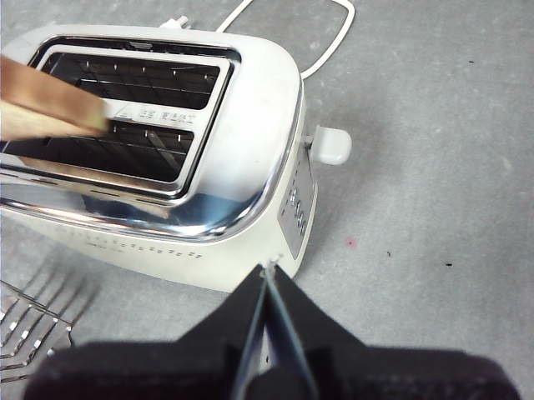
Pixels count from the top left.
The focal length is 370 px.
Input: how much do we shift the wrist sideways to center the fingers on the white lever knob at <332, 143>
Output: Right: 0.043 m.
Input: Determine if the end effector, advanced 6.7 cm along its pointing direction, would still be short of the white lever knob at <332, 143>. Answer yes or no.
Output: Yes.
